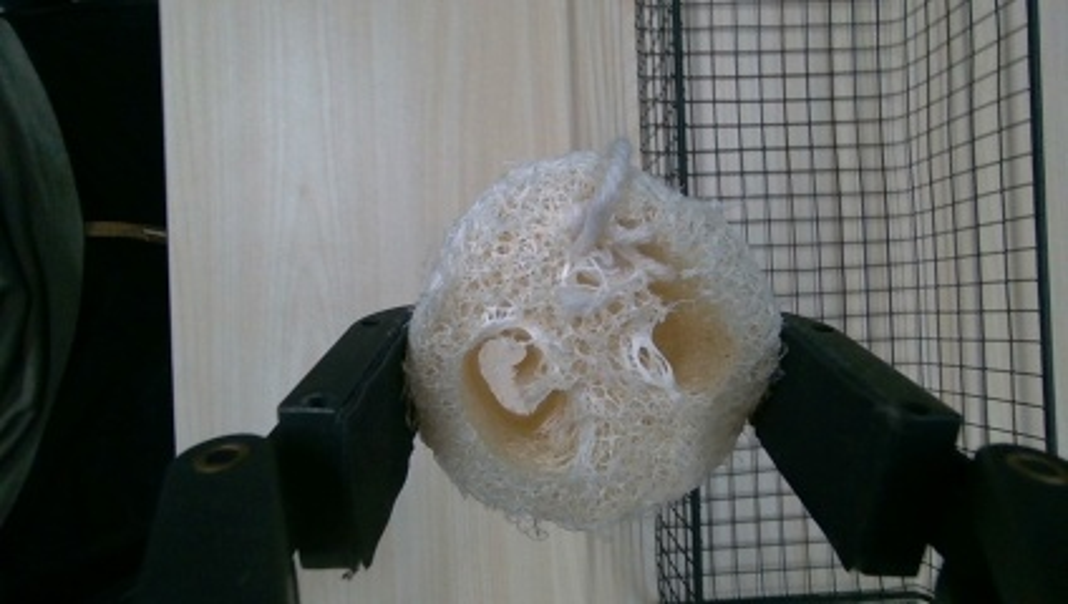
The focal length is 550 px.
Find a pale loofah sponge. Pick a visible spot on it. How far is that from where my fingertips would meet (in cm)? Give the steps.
Where the fingertips would meet: at (576, 333), depth ~ 11.2 cm
Pale loofah sponge: at (595, 328), depth ~ 7.1 cm
Forward = object depth - fingertip depth = 7.1 - 11.2 = -4.1 cm
Right of the fingertips ~ -0.1 cm
Down from the fingertips ~ -0.3 cm
Total distance = sqrt(forward**2 + right**2 + down**2) = sqrt((-4.1)**2 + (-0.1)**2 + (-0.3)**2) = 4.1 cm
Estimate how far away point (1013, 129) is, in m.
0.30
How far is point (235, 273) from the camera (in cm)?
27.8
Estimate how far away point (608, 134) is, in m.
0.29
